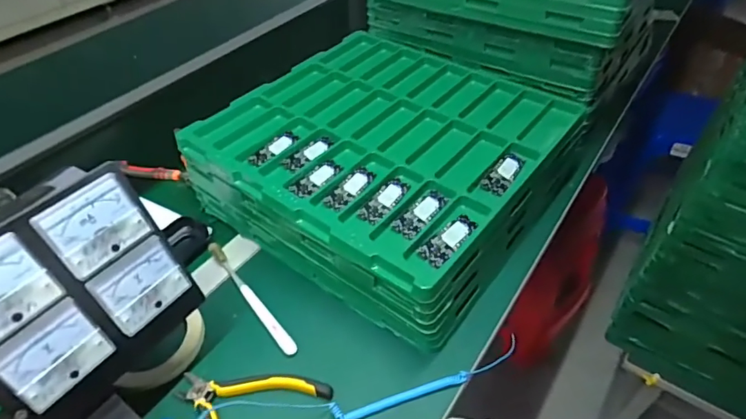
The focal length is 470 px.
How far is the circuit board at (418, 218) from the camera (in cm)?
50.0
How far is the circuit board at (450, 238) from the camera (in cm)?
47.2
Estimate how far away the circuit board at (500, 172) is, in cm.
54.0
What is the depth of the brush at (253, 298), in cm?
54.0
